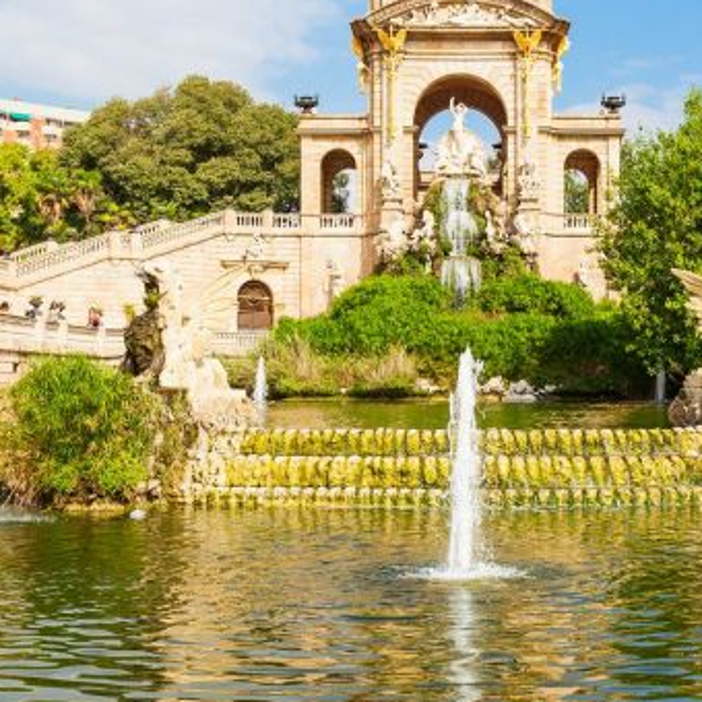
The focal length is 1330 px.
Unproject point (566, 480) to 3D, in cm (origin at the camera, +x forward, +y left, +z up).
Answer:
(1906, -313, -187)

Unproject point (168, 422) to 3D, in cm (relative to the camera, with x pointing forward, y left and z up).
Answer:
(1881, 254, -100)

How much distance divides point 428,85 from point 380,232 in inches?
326

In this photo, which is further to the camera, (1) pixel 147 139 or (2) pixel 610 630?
(1) pixel 147 139

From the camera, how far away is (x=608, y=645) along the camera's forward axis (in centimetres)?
965

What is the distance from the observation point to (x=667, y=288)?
31.7 meters

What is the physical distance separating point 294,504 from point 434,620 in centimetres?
830

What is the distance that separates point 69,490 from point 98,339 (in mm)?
31342

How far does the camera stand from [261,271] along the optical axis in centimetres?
6037

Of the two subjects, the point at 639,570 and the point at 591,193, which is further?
the point at 591,193

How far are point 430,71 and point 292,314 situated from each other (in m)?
12.9

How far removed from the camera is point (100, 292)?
55.6 m

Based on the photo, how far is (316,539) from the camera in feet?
50.3

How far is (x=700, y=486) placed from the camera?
1905 cm

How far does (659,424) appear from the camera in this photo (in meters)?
31.1

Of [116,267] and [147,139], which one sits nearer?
[116,267]

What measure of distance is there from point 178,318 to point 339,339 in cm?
2678

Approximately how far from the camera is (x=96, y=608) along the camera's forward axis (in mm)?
11392

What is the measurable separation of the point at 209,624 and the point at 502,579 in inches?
124

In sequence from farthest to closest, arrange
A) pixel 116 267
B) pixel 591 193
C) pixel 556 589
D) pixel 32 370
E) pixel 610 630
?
pixel 591 193
pixel 116 267
pixel 32 370
pixel 556 589
pixel 610 630

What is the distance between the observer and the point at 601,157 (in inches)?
2477

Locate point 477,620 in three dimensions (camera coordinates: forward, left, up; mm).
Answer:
(10571, -1019, -2164)

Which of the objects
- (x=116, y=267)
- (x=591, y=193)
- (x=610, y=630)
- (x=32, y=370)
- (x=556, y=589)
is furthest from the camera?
(x=591, y=193)
